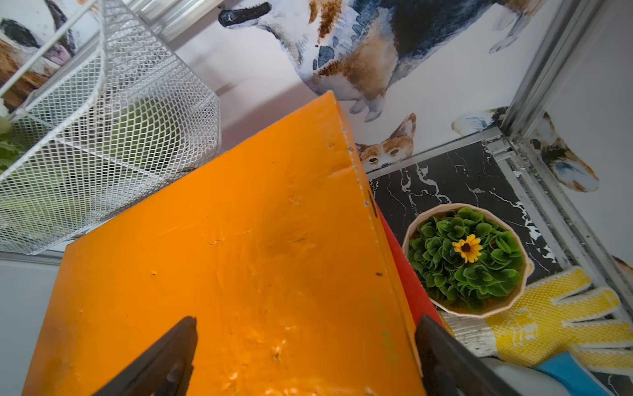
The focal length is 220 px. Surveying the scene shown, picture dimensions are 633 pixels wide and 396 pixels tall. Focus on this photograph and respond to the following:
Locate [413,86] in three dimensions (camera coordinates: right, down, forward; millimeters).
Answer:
(173, -173, 359)

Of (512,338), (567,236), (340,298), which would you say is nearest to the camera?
(340,298)

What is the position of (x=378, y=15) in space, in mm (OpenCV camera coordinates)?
(87, -209, 268)

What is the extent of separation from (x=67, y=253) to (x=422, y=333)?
37.4 centimetres

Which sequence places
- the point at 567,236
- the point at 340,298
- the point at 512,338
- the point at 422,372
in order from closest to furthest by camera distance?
the point at 422,372 < the point at 340,298 < the point at 512,338 < the point at 567,236

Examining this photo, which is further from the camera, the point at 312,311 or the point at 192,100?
the point at 192,100

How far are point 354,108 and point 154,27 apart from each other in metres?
0.286

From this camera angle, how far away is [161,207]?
209 millimetres

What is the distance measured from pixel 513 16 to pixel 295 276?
408mm

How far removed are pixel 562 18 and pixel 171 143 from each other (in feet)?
1.654

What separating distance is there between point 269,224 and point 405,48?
30.7 cm

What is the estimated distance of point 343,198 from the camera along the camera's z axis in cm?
13.5

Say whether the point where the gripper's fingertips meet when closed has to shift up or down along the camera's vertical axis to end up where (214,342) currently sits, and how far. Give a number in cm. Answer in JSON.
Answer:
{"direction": "down", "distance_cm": 3.6}

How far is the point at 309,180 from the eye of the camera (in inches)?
5.86

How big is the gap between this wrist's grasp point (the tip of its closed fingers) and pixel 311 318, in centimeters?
3.0

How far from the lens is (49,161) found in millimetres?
192

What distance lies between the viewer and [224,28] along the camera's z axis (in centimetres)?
26.0

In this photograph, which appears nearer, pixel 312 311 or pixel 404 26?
pixel 312 311

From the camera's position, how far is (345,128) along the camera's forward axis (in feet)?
0.495

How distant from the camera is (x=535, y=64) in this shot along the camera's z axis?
13.35 inches

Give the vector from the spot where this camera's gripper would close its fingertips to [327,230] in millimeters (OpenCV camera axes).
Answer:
(12, -34, 39)

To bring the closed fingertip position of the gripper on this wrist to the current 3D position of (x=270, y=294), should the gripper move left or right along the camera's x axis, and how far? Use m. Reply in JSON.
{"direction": "left", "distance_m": 0.023}

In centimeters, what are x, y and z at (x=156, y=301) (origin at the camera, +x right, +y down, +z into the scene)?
(-12.2, 7.6, 17.9)

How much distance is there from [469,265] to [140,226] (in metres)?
0.377

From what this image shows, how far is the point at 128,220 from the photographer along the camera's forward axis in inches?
8.90

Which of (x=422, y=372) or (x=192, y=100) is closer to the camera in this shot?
(x=422, y=372)

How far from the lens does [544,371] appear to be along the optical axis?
0.299 metres
